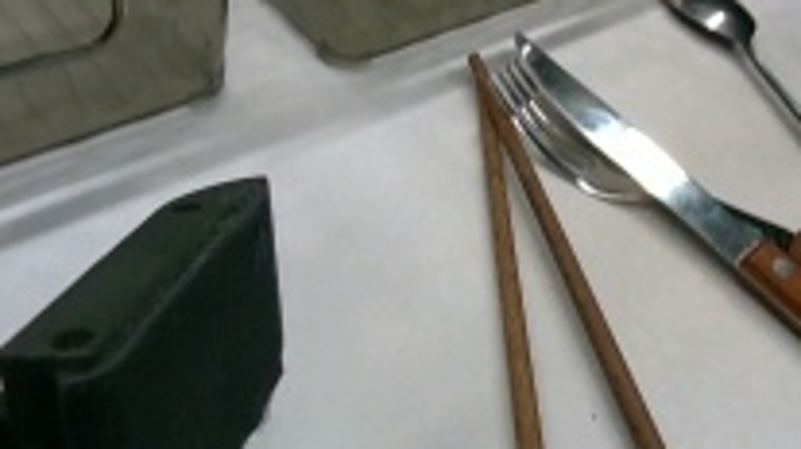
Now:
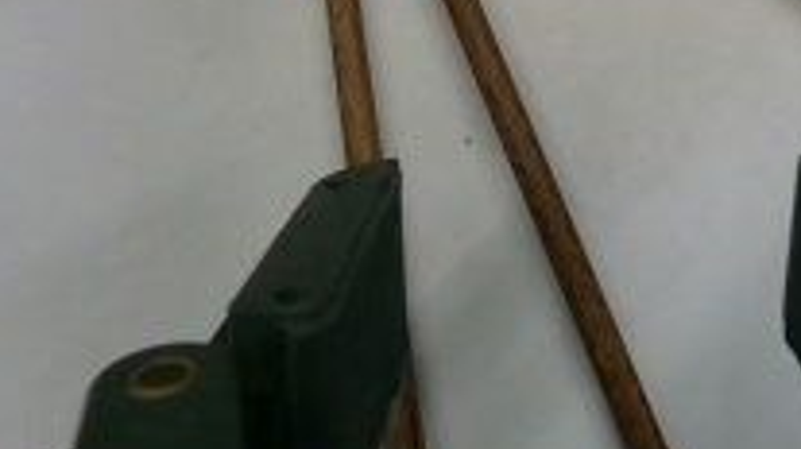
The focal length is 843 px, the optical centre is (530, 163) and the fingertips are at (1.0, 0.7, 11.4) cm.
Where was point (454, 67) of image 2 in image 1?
[585, 365]
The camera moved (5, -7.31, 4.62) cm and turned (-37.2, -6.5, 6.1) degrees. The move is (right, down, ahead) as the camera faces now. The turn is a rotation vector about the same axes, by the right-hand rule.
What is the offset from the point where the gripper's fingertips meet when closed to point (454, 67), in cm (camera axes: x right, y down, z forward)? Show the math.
Match in image 1: (585, 365)
Lens distortion: small
Without the rotation = (585, 365) rotated by (37.2, 6.5, -6.1) degrees = (684, -222)
Parallax in y = -222 - 67 = -289 px
Pixels from centre = -222 - 163 = -385 px
Depth = (focal length * move down - pixels from centre * move ahead) / parallax = (843 * (-7.31) - (-385) * 4.62) / (-289) = (-6162.33 - (-1778.7)) / (-289) = -4383.63 / (-289) = 15.2 cm
Right of the camera = (x - centre x) * depth / focal length = (454 - 530) * 15.2 / 843 = -1.4 cm
Down from the camera = (y - centre y) * depth / focal length = (67 - 163) * 15.2 / 843 = -1.7 cm
Offset = (right, down, depth) - fingertips = (-1.4, -1.7, 15.2) - (1.0, 0.7, 11.4) = (-2.4, -2.4, 3.8) cm
Would the fingertips close on that exact spot? no
